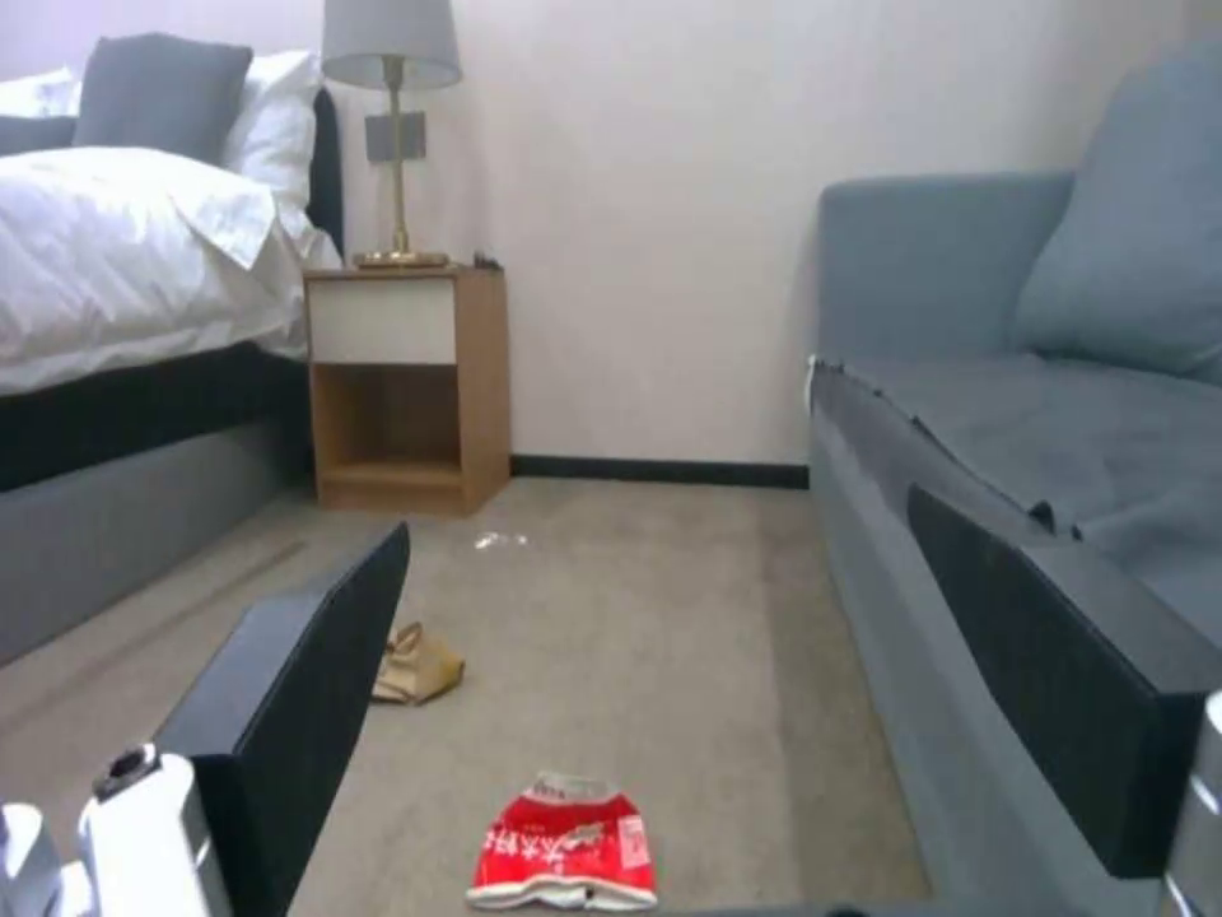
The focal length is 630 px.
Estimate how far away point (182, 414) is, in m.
1.242
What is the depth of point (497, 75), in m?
1.654
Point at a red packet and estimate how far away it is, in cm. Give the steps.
Position in the image: (567, 845)
Opposite edges: (485, 840), (647, 843)
Size in pixels = √((647 - 485)² + (843 - 840)²) = 162 px
Physical size ≈ 15.2 cm
Distance from the camera = focal length × physical size / size in pixels = 630 × 15.2 / 162 = 59.1 cm
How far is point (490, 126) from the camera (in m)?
1.677
